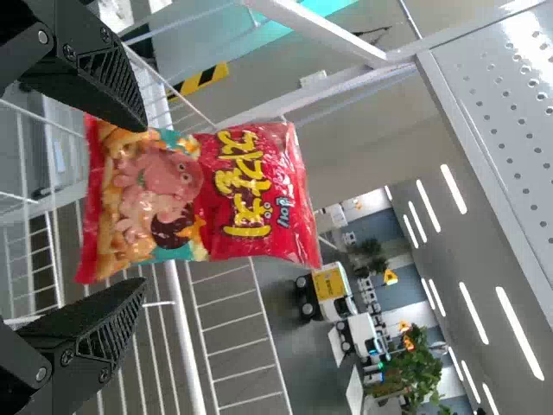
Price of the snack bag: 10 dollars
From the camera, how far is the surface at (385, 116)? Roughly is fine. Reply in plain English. It's roughly 140 centimetres from the lens.
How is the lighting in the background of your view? The background is lit by rows of bright white ceiling lights.
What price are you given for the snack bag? The snack bag's price is 10 dollars.
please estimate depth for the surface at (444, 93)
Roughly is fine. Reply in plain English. It's roughly 35 centimetres from the lens.
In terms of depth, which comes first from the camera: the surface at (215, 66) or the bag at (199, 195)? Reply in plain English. Should be the bag at (199, 195).
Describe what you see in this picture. A red snack bag with yellow Korean lettering and a cartoon octopus is between two black gripper fingers, with white wire racks around it and a large indoor space in the background.
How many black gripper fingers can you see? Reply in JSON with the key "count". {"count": 2}
